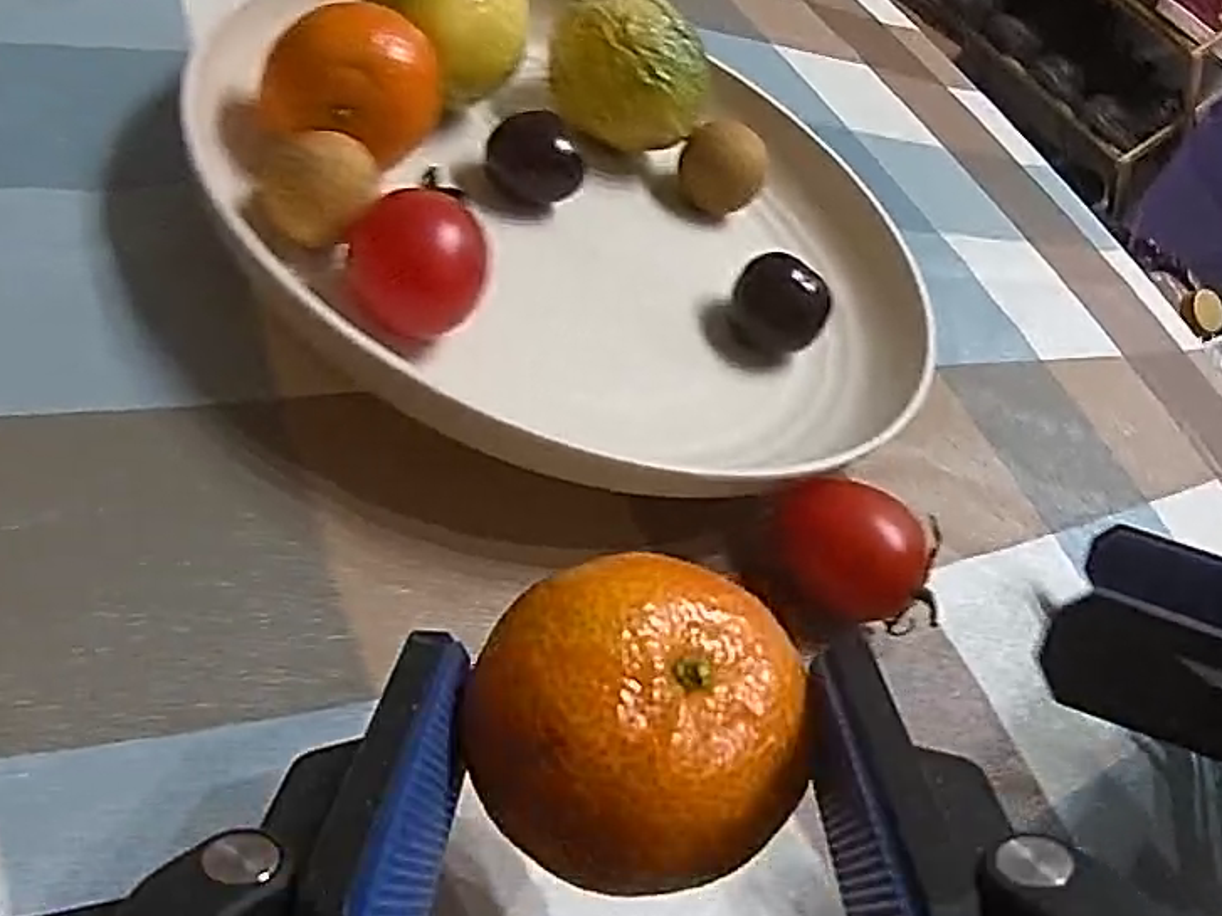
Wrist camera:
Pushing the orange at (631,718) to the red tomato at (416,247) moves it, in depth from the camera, farther
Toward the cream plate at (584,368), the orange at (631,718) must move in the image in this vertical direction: up.
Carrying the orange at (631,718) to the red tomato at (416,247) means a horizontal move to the left in the frame.
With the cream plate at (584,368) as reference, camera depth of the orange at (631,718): closer.
